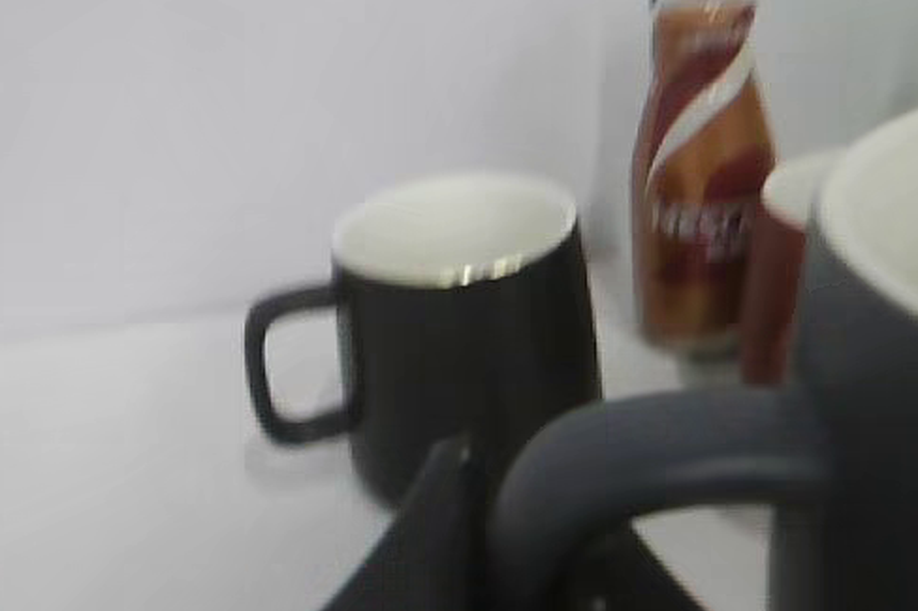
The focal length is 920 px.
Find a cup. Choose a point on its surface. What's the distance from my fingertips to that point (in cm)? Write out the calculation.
Where the fingertips would meet: pixel (502, 505), depth: about 12.0 cm
Cup: pixel (458, 292), depth: about 26.3 cm
Forward = object depth - fingertip depth = 26.3 - 12.0 = 14.3 cm
Right of the fingertips: about -1.0 cm
Down from the fingertips: about -2.3 cm
Distance = sqrt(forward^2 + right^2 + down^2) = sqrt(14.3^2 + (-1.0)^2 + (-2.3)^2) = 14.5 cm
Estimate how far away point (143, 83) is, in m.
0.410
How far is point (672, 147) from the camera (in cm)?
34.7
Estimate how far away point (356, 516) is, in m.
0.305
